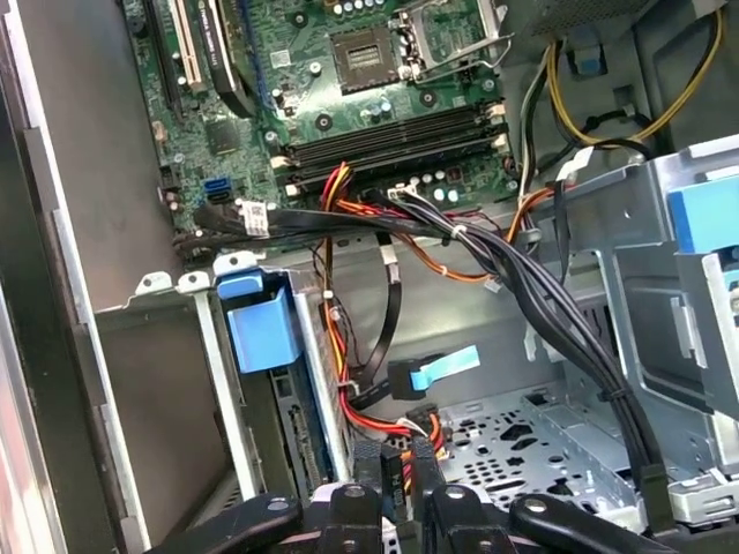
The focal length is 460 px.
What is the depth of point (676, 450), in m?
0.206
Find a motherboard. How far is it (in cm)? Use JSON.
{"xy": [268, 92], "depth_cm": 31.9}
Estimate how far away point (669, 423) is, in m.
0.206
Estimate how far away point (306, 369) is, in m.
0.196
